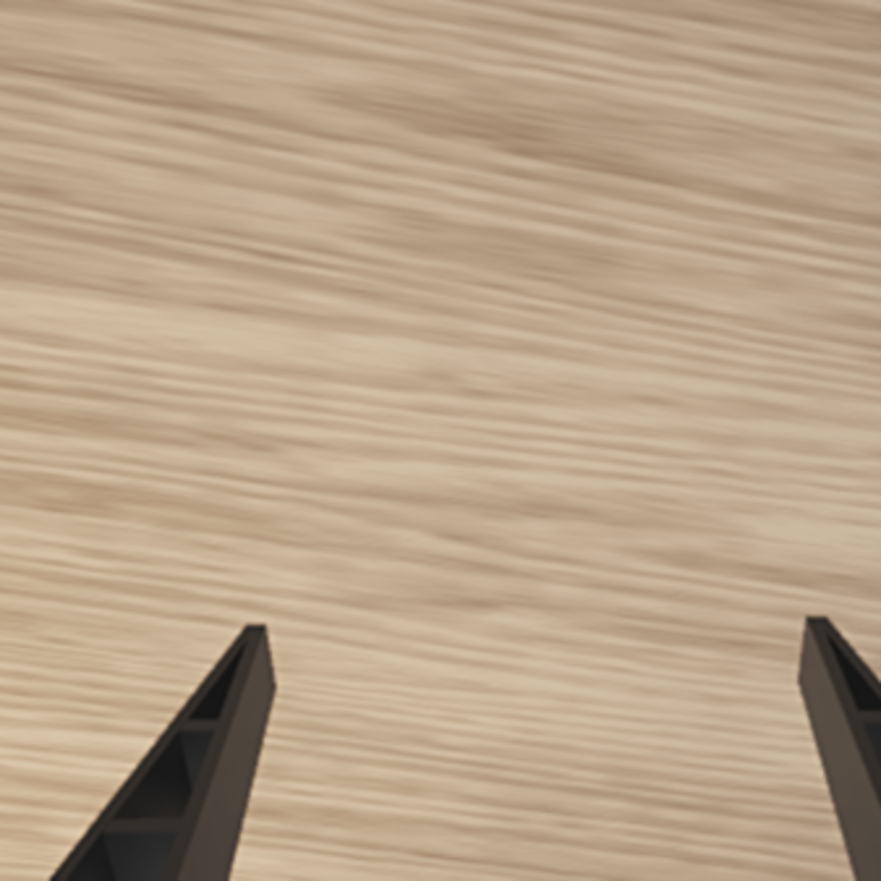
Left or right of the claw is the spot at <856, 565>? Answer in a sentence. To bring the tool in line with the spot at <856, 565>, nudge it right.
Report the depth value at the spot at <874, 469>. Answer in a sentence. From where the picture was taken, the spot at <874, 469> is about 28.6cm away.
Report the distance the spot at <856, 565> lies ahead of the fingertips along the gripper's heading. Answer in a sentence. Only counting the approach direction, the spot at <856, 565> is forward of the fingertip plane by 13.4cm.
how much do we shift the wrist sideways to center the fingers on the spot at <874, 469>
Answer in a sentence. Laterally, the spot at <874, 469> lies away from the gripper tips by 9.1cm to the right.
